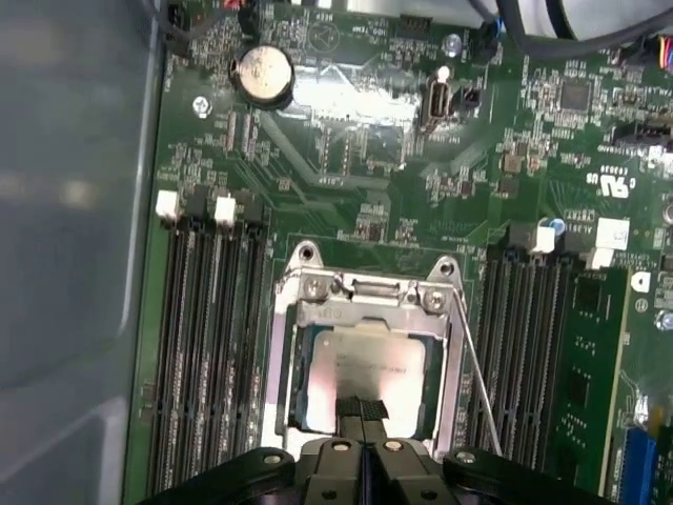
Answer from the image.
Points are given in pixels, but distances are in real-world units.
measured distance the point at (652, 103) to the point at (383, 216)	0.120 meters.
the point at (470, 458) depth from viewpoint	0.106 meters.
viewer distance to the cpu at (363, 357)	0.160 meters.
viewer distance to the point at (652, 103)	0.169 meters.
the cpu at (363, 357) distance from the point at (111, 322)	0.094 meters.
spatial distance the point at (451, 405) to the point at (253, 456)	0.093 meters.
nearer of the point at (253, 456) and the point at (111, 322)	The point at (253, 456).
Distance (the point at (470, 458), the point at (597, 33))	0.186 meters.
